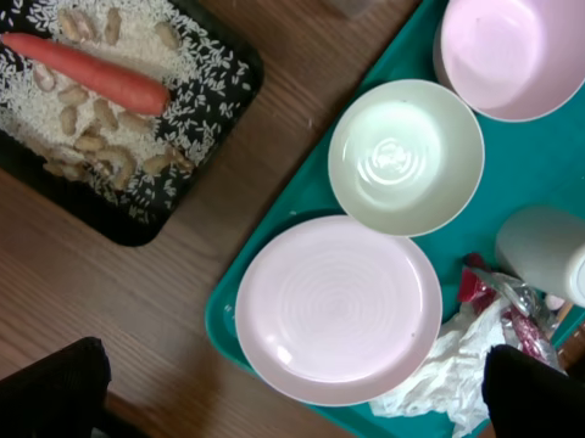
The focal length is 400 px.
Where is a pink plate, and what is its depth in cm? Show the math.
Pixel: (338, 318)
Edges: (243, 280), (430, 346)
Size in pixels = √((430 - 243)² + (346 - 280)²) = 198 px
Real size ≈ 18.4 cm
Distance = focal length × real size / size in pixels = 400 × 18.4 / 198 = 37.2 cm
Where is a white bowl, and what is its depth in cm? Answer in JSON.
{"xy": [406, 151], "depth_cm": 33.3}
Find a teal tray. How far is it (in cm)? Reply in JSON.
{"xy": [557, 157], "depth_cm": 34.9}
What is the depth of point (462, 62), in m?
0.320
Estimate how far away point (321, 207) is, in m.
0.352
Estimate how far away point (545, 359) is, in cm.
32.3
